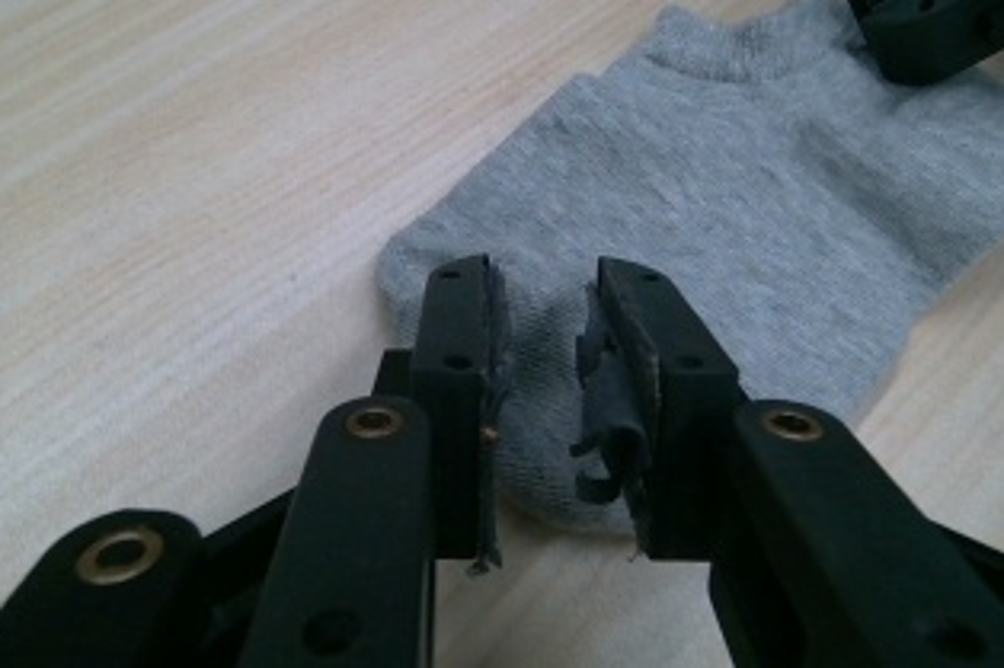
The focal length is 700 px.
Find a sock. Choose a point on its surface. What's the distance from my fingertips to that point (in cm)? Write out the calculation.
Where the fingertips would meet: pixel (545, 331), depth ≈ 11.4 cm
Sock: pixel (768, 202), depth ≈ 14.0 cm
Ahead = object depth - fingertip depth = 14.0 - 11.4 = 2.6 cm
Right of the fingertips ≈ 4.8 cm
Down from the fingertips ≈ -2.4 cm
Straight-line distance = √(ahead² + right² + down²) = √(2.6² + 4.8² + (-2.4)²) = 6.0 cm
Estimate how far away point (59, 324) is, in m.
0.113
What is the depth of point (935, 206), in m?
0.140
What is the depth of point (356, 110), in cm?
14.1
